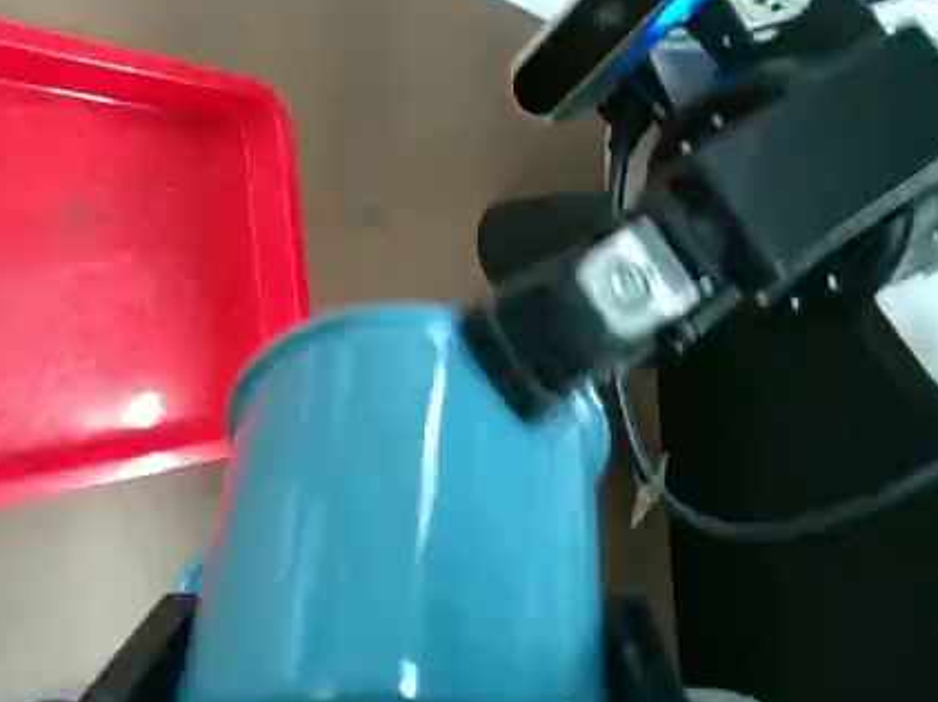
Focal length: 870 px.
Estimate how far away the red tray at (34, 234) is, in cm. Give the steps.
Physical size ≈ 25.5 cm
Edge pixels: (11, 24), (55, 489)
Size in the image = √((55 − 11)² + (489 − 24)²) = 467 px
Distance = focal length × physical size / size in the image = 870 × 25.5 / 467 = 47.5 cm
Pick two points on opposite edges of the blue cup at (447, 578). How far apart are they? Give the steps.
Physical size ≈ 6.1 cm
Edge pixels: (206, 577), (600, 580)
Size in the image = √((600 − 206)² + (580 − 577)²) = 394 px
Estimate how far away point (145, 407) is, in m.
0.557
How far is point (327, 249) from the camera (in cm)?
70.2
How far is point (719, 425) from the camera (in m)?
1.139
